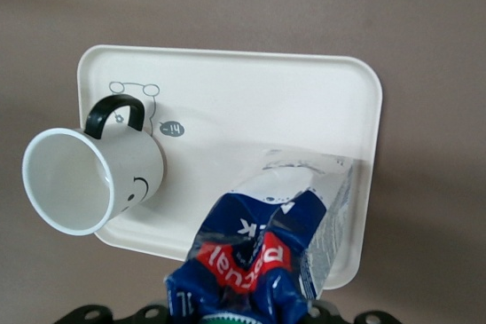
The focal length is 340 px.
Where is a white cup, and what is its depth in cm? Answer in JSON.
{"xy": [87, 175], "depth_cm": 34.7}
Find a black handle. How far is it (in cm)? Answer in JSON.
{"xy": [98, 115], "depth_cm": 28.7}
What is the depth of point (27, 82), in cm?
38.9
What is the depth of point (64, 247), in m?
0.426
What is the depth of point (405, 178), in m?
0.307
